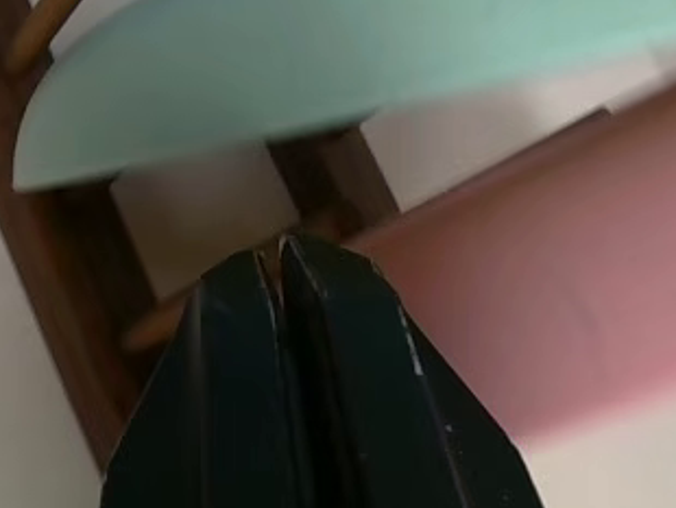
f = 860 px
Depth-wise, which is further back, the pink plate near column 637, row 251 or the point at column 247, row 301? pink plate near column 637, row 251
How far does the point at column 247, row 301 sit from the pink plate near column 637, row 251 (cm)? 5.5
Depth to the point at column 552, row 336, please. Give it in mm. 114
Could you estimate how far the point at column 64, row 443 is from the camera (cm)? 20.3
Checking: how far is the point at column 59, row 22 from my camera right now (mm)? 184
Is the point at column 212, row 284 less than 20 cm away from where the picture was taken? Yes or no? Yes.
